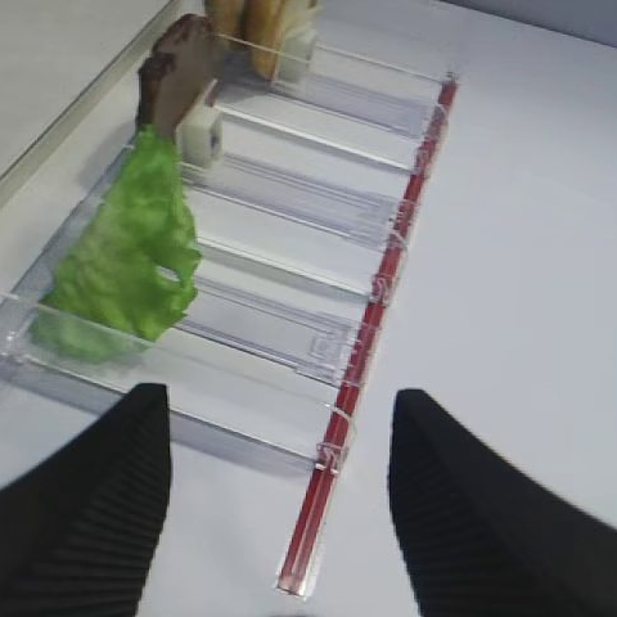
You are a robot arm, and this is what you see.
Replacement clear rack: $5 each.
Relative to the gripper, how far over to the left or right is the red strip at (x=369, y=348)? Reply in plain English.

Relative to the jaws, the side-to-side position of the red strip at (x=369, y=348) is 0.046 metres to the right.

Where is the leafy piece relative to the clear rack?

It's in the clear rack, at its left side.

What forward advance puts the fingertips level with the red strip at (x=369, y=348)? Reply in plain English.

Along the tool axis, the red strip at (x=369, y=348) sits beyond the tool tip by 0.201 metres.

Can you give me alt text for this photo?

A gripper's two dark fingers over a white table with a clear slotted rack holding a lettuce-like leaf and other food-like items.

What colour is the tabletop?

The tabletop is white.

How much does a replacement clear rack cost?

$5 each

